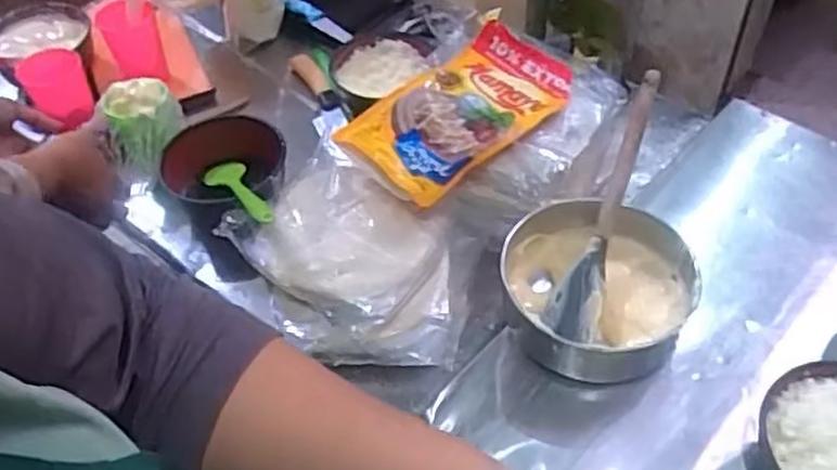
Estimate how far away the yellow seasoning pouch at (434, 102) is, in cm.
82.6
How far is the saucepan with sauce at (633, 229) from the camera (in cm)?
72.9
